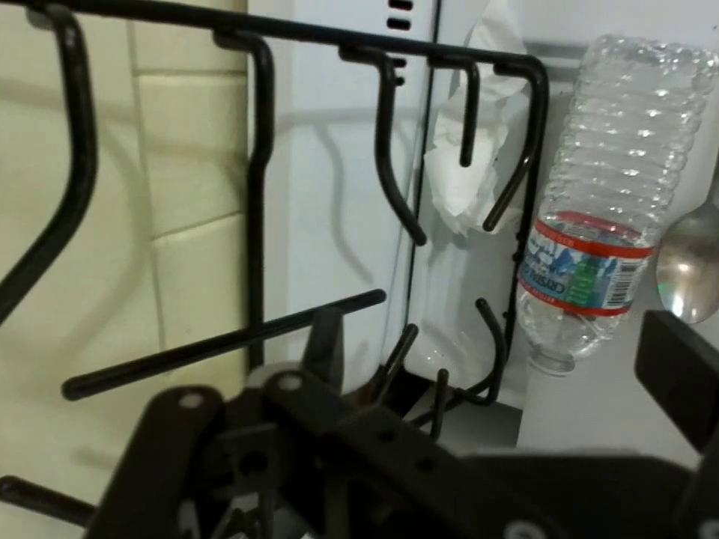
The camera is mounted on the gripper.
Scanning this image left to right, as in English, would you reach the spoon at [699, 249] before or after the centre?
Answer: after
With pixel x increasing to the right, is the image centre's x minus the spoon at [699, 249]'s x-coordinate positive or negative?
Answer: negative
If y grows downward from the top of the photo, does the spoon at [699, 249] have a bigger y than the bottle at [645, 79]?
Answer: yes
